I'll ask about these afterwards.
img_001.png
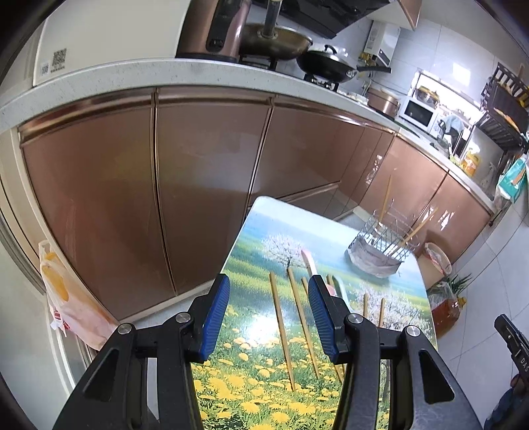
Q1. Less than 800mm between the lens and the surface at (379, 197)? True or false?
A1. False

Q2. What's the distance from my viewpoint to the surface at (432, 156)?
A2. Relative to the camera, the surface at (432, 156) sits at a depth of 941mm.

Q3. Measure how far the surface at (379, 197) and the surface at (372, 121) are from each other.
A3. The surface at (372, 121) lies at a distance from the surface at (379, 197) of about 749mm.

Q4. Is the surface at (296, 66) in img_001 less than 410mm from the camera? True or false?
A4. False

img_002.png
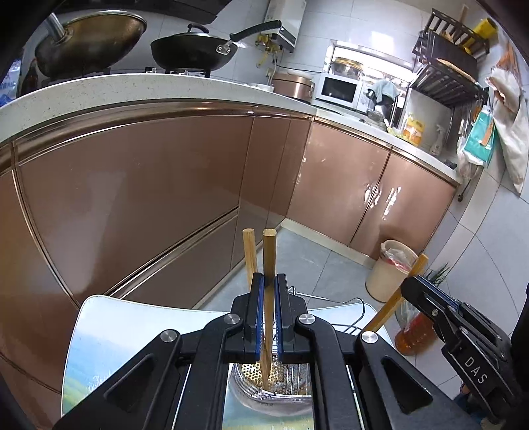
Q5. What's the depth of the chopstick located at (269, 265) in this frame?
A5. The depth of the chopstick located at (269, 265) is 115mm.

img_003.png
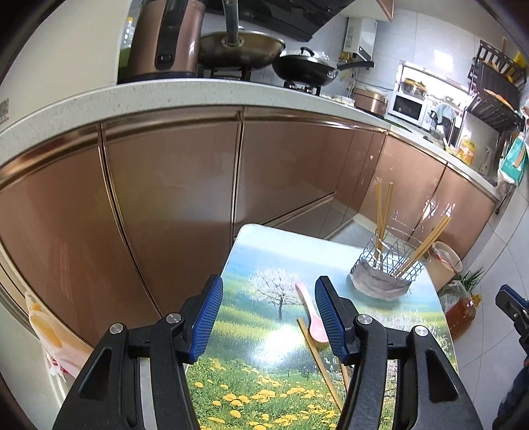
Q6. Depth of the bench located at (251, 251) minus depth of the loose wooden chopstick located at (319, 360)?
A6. The range offset of the bench located at (251, 251) beyond the loose wooden chopstick located at (319, 360) is 183mm.

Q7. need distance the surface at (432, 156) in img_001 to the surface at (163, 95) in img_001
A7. The real-world distance between the surface at (432, 156) in img_001 and the surface at (163, 95) in img_001 is approximately 1439mm.

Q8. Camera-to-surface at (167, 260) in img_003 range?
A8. Along the camera's viewing axis, the surface at (167, 260) in img_003 is 414mm out.

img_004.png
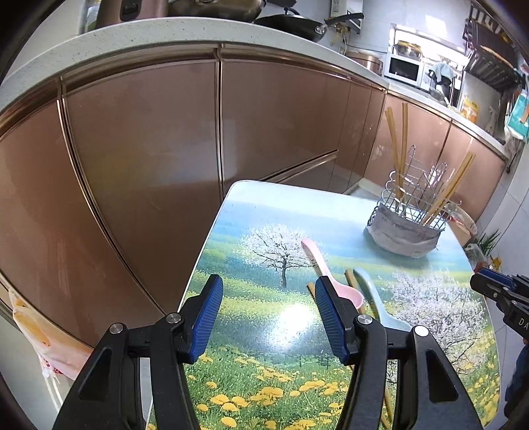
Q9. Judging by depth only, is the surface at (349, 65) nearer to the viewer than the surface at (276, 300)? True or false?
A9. False

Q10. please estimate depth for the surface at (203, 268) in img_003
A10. By my estimate, the surface at (203, 268) in img_003 is 522mm from the camera.

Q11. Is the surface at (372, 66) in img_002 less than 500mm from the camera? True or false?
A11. False

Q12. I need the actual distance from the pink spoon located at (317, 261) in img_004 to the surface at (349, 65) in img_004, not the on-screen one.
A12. Measured point to point, the pink spoon located at (317, 261) in img_004 and the surface at (349, 65) in img_004 are 665mm apart.

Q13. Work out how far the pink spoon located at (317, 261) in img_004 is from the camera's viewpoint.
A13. Along the camera's viewing axis, the pink spoon located at (317, 261) in img_004 is 288mm out.

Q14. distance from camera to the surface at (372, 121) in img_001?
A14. In camera coordinates, the surface at (372, 121) in img_001 has a depth of 761mm.

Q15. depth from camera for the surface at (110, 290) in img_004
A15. From where the picture was taken, the surface at (110, 290) in img_004 is about 320mm away.

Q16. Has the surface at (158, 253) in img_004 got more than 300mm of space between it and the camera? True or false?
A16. True

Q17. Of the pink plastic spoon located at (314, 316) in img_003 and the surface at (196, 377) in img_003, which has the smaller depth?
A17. Comparing the pink plastic spoon located at (314, 316) in img_003 with the surface at (196, 377) in img_003, the nearer to the camera is the surface at (196, 377) in img_003.

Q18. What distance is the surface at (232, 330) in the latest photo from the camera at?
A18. By my estimate, the surface at (232, 330) in the latest photo is 215mm from the camera.

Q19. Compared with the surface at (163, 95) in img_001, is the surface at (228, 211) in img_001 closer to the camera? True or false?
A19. False

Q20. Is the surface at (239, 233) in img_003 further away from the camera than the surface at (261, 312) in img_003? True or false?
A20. True

